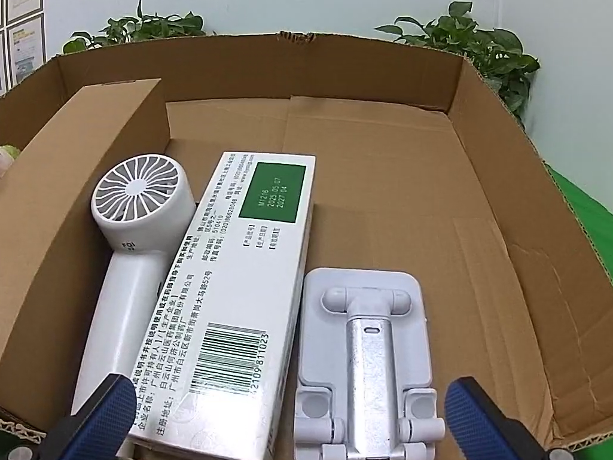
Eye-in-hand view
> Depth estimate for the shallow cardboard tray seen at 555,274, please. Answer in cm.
16.6 cm
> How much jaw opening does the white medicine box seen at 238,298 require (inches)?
2.4 in
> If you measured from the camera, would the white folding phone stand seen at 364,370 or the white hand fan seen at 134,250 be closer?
The white folding phone stand
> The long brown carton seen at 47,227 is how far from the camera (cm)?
15.0 cm
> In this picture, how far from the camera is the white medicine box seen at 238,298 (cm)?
15.4 cm
